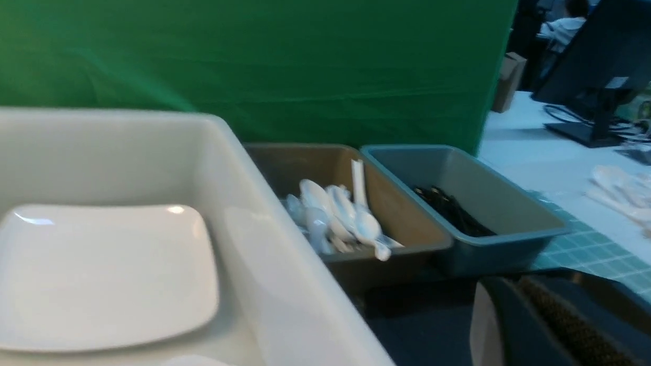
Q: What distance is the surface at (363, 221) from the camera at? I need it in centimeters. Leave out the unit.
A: 65.1
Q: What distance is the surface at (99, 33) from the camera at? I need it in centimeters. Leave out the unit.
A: 59.8
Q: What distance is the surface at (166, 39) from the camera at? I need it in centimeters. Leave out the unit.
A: 63.1
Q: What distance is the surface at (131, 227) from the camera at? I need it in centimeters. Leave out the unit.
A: 64.4
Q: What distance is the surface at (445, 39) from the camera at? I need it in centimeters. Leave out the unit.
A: 80.1
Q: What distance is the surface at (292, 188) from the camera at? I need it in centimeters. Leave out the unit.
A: 78.8
